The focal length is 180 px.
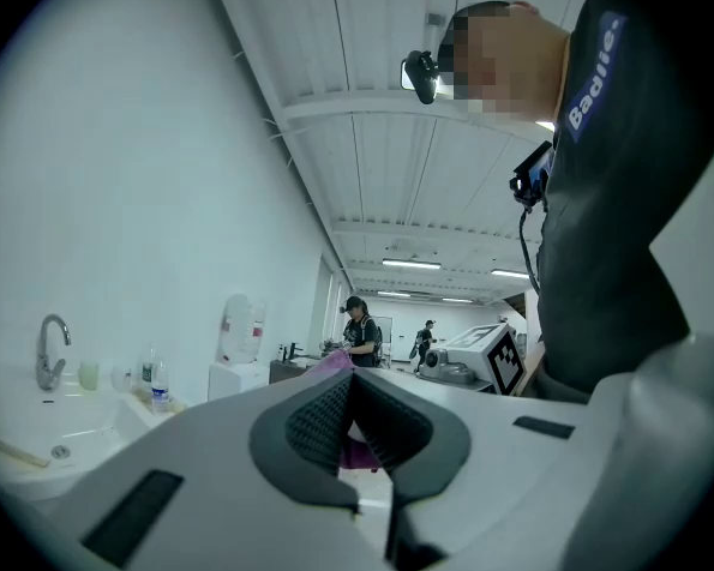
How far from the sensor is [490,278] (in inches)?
155.76

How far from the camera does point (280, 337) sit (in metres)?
1.89

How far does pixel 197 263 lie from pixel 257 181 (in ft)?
2.76

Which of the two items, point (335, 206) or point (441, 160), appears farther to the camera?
point (335, 206)

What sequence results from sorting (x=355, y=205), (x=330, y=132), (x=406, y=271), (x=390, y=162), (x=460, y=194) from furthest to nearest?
(x=406, y=271)
(x=355, y=205)
(x=460, y=194)
(x=390, y=162)
(x=330, y=132)

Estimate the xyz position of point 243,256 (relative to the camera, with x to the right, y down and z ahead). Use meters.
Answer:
(-0.869, -0.223, 1.231)

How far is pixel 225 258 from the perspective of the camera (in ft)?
3.45

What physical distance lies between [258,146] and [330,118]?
668 millimetres

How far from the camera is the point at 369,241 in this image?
3.44 m

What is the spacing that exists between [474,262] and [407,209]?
7.547 feet

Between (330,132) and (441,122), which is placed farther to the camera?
(330,132)

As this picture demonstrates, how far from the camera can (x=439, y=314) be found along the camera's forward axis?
4.62 metres

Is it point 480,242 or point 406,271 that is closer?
point 480,242

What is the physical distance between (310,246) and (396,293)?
274.6 cm

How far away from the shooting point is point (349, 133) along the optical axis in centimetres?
142.7

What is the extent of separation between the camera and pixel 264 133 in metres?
1.16

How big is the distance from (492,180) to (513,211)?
75.4cm

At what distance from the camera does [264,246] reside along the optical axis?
59.03 inches

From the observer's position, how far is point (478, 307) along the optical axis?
4.58 meters

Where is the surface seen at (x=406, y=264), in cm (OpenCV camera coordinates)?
(98.2, -41.8, 352.5)

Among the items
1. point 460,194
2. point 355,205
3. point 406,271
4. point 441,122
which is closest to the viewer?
point 441,122

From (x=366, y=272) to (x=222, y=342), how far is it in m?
3.61

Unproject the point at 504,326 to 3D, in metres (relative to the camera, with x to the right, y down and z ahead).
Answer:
(0.181, 0.051, 0.185)
